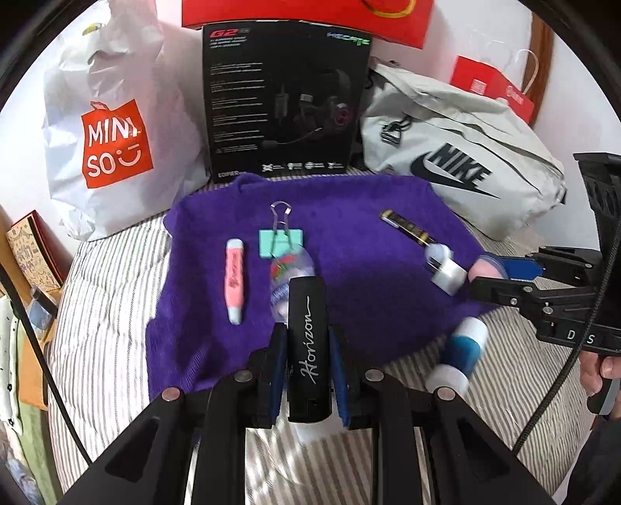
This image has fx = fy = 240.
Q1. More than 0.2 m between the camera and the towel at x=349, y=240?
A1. Yes.

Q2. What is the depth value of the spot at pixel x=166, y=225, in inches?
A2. 9.3

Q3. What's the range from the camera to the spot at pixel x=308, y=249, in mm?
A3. 247

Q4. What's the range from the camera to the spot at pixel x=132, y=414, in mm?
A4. 132

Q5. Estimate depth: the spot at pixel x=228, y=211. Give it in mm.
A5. 251

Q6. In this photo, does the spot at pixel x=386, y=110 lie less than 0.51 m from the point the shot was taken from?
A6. Yes.

